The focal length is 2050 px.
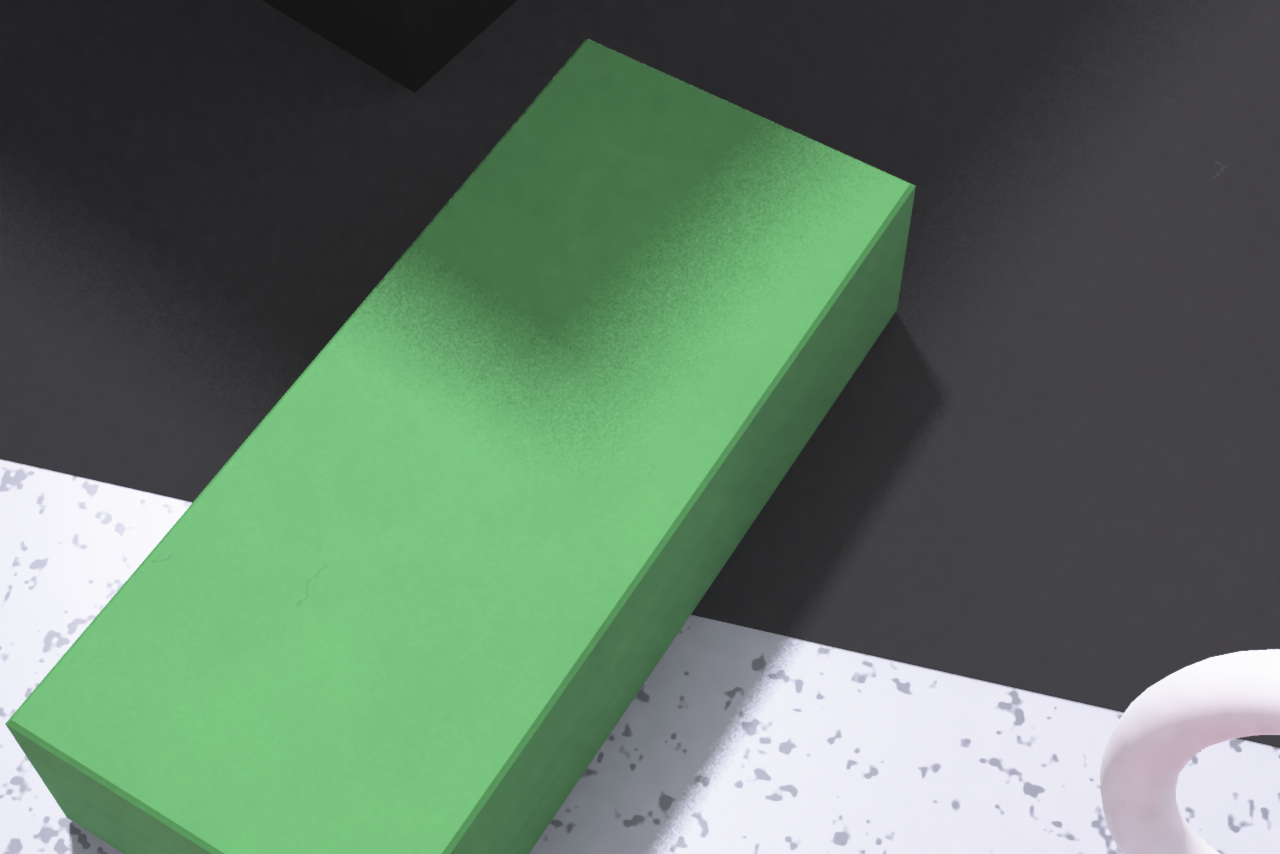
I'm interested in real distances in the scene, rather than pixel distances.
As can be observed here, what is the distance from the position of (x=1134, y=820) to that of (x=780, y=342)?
9.7 centimetres

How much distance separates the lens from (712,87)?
0.408 m

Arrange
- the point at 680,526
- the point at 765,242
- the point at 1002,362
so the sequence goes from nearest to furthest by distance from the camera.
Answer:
1. the point at 680,526
2. the point at 765,242
3. the point at 1002,362

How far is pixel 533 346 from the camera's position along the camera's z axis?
32.9 cm

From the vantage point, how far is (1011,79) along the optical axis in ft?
1.337

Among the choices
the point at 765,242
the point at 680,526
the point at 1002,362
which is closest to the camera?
the point at 680,526

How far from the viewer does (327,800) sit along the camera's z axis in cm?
28.7

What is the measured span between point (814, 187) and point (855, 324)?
2.5 cm

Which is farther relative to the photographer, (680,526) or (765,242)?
(765,242)

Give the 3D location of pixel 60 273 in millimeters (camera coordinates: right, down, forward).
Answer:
(-109, -29, 385)

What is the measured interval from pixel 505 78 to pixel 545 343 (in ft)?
0.325

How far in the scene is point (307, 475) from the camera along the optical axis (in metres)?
0.316

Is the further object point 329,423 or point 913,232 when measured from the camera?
point 913,232

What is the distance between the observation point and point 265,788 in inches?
11.35

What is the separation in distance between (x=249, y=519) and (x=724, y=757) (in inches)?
3.35

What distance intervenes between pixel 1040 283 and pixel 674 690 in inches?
4.22

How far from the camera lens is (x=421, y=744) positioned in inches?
11.48

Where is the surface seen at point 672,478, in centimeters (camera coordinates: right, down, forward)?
(0.5, 0.8, 31.5)

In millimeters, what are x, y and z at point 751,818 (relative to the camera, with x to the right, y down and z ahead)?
(18, 62, 325)

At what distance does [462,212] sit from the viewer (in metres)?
0.344

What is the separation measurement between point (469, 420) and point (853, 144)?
117mm

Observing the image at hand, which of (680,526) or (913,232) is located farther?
(913,232)

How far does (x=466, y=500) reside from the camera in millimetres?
313
